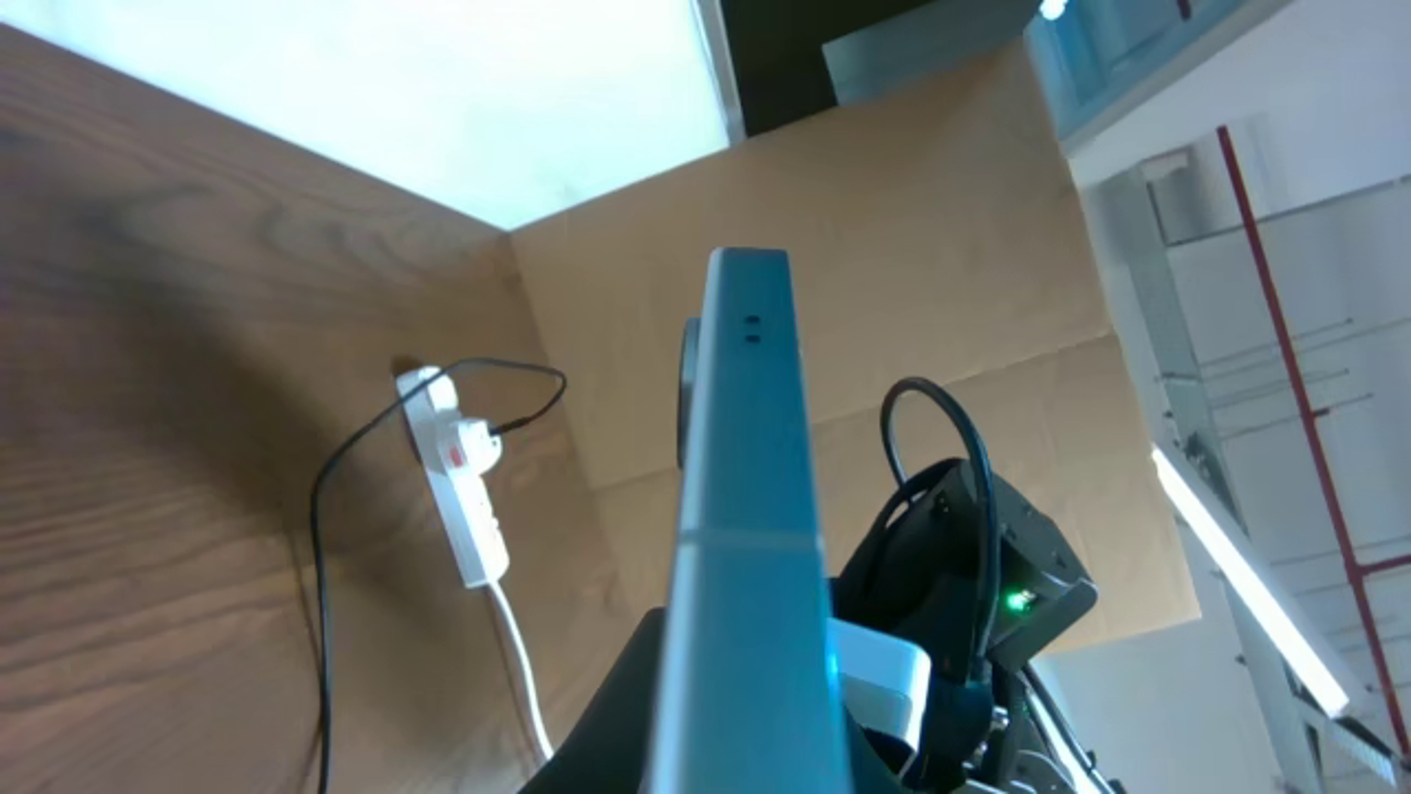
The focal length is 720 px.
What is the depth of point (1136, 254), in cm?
328.5
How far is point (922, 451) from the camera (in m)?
1.01
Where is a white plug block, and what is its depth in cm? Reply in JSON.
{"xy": [457, 448], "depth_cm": 63.0}
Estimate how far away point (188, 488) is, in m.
0.40
